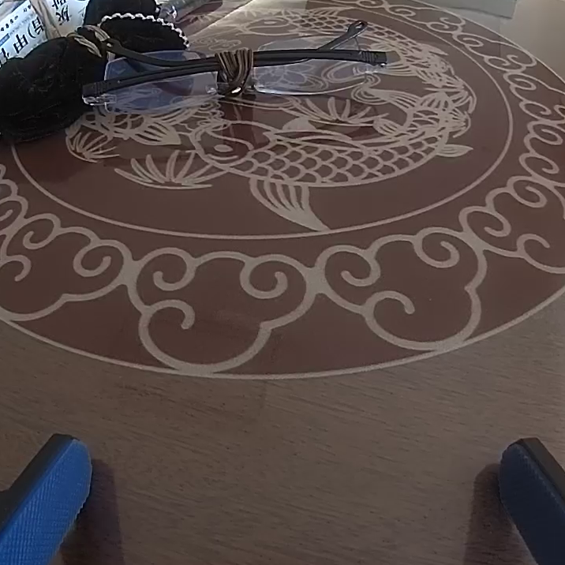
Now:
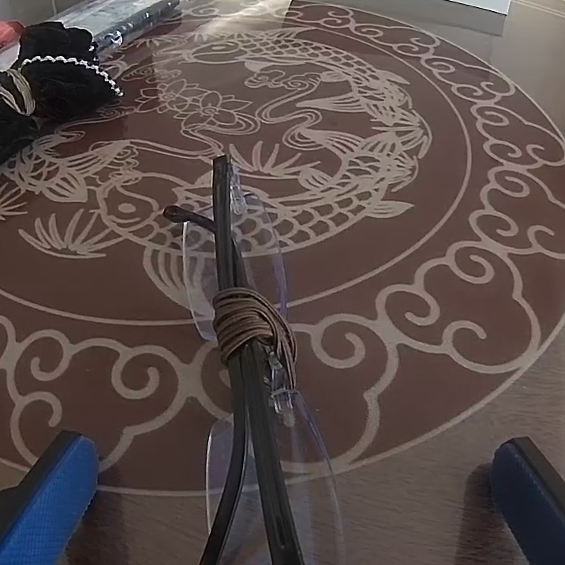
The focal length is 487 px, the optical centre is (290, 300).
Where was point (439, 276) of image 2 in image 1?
[504, 201]
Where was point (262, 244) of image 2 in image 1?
[356, 176]
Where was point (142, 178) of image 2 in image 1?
[231, 125]
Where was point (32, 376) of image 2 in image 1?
[157, 287]
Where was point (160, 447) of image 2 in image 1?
[299, 336]
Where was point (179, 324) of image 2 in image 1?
[297, 237]
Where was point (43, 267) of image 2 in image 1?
[149, 198]
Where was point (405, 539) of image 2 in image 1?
[519, 399]
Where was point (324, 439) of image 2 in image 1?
[441, 322]
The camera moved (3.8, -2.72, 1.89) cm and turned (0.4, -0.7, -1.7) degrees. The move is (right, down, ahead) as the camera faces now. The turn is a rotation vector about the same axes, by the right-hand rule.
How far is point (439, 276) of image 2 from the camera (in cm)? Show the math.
Match in image 1: (504, 201)
Lens distortion: too large to triangulate
Estimated depth: about 15.6 cm
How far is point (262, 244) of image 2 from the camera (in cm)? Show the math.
Match in image 1: (356, 176)
Lens distortion: small
Without the rotation = (356, 176) rotated by (-0.4, 0.7, 1.7) degrees = (366, 181)
Disparity in x = 366 - 262 = 104 px
Pixels from centre = 366 - 290 = 76 px
Depth = (focal length * move right - pixels from centre * move ahead) / disparity = (487 * 3.8 - 76 * 1.89) / 104 = (1850.6 - 143.64) / 104 = 1706.96 / 104 = 16.4 cm
